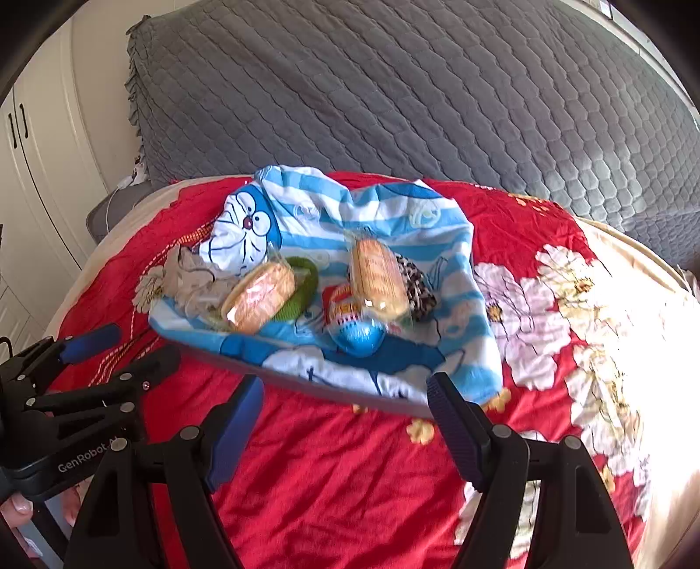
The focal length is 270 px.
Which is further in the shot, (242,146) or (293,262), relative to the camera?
(242,146)

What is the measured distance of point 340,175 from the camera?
1.568 ft

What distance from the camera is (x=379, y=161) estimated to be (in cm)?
50.1

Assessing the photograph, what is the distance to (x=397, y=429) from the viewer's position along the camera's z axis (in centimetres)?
18.9

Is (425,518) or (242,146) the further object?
(242,146)

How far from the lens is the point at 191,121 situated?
1.561 feet

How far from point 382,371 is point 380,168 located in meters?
0.45

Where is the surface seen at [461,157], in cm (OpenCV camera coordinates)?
(22.3, -29.4, 45.2)

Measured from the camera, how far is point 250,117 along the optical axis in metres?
0.47

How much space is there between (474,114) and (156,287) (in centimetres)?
62.1

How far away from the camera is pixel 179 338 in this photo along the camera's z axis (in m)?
0.22

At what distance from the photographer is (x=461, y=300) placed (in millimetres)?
218

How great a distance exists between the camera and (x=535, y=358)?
0.21 m

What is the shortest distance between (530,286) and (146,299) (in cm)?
48.8

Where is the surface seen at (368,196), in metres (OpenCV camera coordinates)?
(0.021, -0.130, 0.310)

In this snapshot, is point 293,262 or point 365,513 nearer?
point 365,513

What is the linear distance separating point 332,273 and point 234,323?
12.9 cm

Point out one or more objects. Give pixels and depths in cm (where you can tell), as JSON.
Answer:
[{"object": "beige crumpled cloth", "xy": [197, 280], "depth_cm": 23.3}, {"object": "green ring", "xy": [306, 289]}, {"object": "leopard-print scrunchie", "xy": [416, 285], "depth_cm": 25.1}, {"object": "red-and-blue snack pouch", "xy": [355, 326], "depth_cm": 20.9}, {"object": "grey quilted headboard", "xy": [416, 88], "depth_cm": 37.7}, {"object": "blue-striped cartoon cloth", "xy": [394, 215], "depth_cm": 30.3}]
